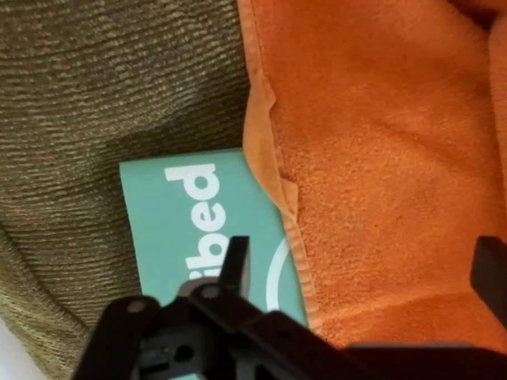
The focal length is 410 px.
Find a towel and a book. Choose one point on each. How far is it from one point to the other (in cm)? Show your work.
Towel: at (395, 168), depth ≈ 21.2 cm
Book: at (158, 224), depth ≈ 21.5 cm
Gap across the image ≈ 12.6 cm
Depth gap = 21.5 - 21.2 = 0.3 cm
Total distance = √(gap across the image² + depth gap²) = √(12.6² + 0.3²) = 12.6 cm
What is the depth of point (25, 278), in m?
0.229
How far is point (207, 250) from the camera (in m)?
0.220
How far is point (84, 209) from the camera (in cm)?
21.9
